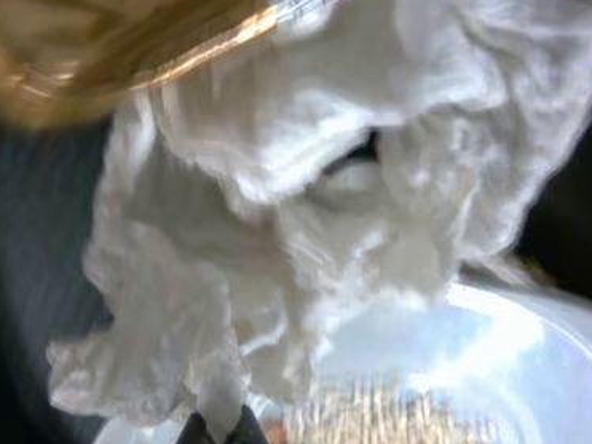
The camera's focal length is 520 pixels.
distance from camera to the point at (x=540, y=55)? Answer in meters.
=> 0.108 m
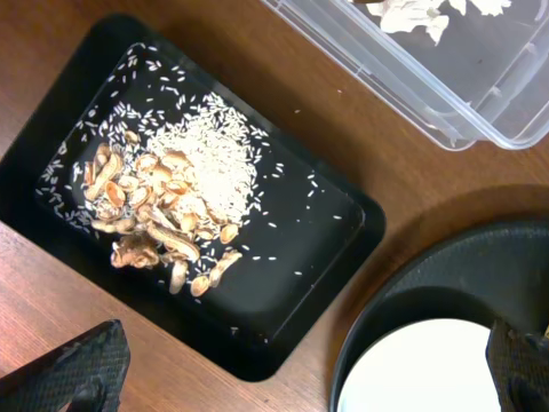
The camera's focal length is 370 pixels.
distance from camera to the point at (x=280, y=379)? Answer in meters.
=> 0.356 m
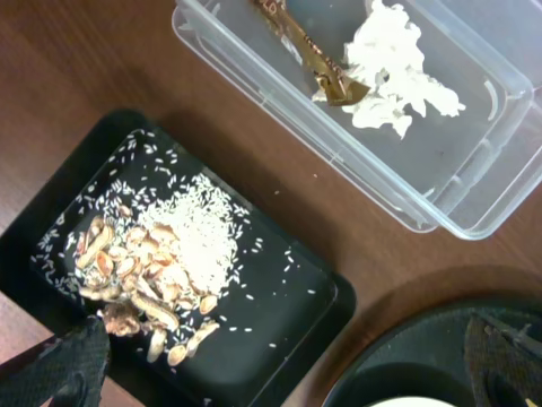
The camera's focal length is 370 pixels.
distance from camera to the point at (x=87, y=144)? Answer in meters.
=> 0.321 m
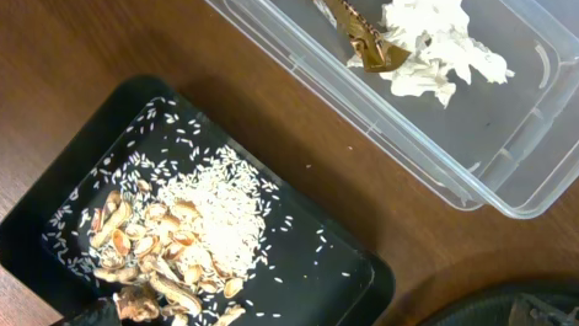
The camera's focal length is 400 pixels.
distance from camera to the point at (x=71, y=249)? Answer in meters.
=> 0.350 m
